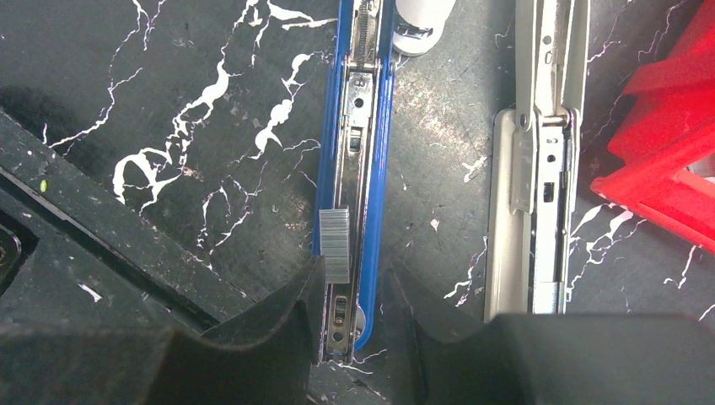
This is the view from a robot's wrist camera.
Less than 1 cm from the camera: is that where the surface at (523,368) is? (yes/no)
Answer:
No
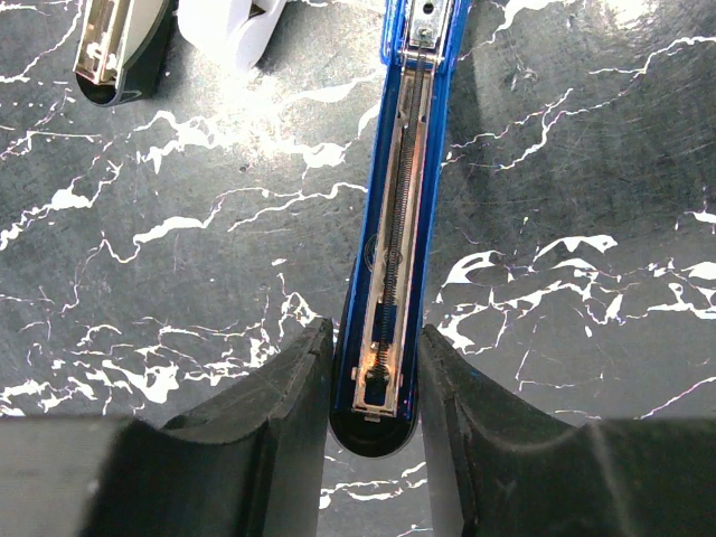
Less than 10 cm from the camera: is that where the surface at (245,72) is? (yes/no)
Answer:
No
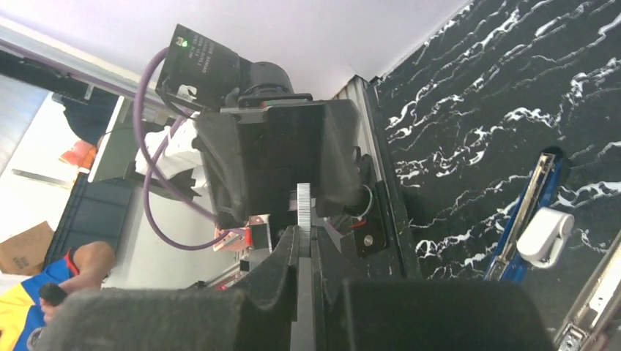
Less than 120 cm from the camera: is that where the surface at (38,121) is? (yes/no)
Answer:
No
